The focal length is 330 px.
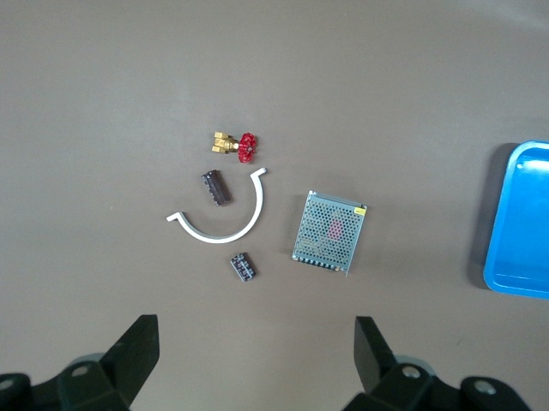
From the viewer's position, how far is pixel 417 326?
624 millimetres

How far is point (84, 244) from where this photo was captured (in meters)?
0.64

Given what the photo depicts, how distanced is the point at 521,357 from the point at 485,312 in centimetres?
11.3

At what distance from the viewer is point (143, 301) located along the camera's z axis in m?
0.65

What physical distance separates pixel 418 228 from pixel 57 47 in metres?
0.72

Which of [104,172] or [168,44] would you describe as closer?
[168,44]

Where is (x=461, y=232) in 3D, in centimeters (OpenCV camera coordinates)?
(33.3, 4.2, 59.5)

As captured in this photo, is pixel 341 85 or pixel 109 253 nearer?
pixel 341 85

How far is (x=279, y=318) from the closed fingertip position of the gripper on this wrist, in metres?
0.49

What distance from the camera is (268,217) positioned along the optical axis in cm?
61.1

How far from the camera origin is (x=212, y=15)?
0.57 metres

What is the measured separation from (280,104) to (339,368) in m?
0.51

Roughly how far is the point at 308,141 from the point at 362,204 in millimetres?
148

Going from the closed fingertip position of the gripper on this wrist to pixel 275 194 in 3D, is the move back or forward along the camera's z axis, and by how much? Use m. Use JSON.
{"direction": "forward", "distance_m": 0.440}

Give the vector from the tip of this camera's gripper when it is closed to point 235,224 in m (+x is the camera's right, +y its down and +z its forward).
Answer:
(-0.067, -0.033, 0.452)

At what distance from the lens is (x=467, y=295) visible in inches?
24.05

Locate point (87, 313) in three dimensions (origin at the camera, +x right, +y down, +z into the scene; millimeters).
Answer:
(-376, 208, 655)

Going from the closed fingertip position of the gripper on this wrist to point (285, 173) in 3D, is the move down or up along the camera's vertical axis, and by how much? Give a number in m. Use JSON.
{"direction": "up", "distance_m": 0.127}

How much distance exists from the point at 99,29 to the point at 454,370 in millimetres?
906

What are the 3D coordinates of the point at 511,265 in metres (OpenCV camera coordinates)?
(0.425, 0.103, 0.597)

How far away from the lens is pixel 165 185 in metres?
0.61

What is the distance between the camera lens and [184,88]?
1.923 feet

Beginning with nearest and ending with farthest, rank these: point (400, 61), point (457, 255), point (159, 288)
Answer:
1. point (400, 61)
2. point (457, 255)
3. point (159, 288)

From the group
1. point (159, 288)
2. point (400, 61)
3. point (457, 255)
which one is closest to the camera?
point (400, 61)

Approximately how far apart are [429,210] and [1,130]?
2.623 ft

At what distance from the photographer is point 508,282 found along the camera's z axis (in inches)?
22.97
